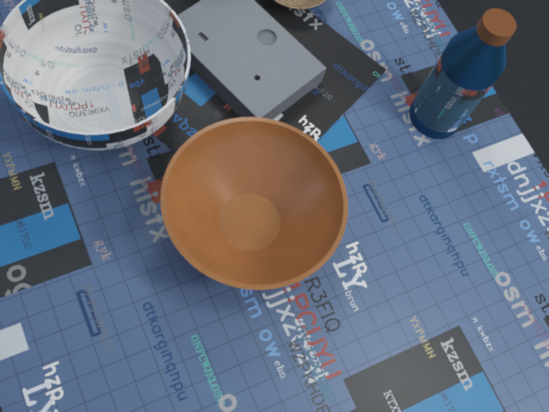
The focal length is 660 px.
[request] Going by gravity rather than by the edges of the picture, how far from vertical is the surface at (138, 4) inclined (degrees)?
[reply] 9
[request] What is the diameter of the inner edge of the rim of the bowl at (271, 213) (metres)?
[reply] 0.16
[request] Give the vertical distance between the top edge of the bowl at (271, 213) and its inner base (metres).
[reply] 0.05
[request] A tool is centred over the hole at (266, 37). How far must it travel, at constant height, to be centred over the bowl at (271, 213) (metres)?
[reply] 0.20
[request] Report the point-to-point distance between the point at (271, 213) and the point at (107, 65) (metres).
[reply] 0.22
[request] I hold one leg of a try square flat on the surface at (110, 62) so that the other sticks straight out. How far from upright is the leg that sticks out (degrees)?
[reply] 34
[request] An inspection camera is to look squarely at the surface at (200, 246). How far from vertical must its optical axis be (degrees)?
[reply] 45
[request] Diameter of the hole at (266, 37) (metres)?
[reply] 0.02
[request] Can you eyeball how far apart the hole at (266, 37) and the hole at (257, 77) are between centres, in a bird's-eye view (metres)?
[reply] 0.05
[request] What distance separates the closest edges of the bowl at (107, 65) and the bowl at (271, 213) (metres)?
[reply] 0.03
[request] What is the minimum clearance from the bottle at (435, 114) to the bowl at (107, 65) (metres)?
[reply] 0.23
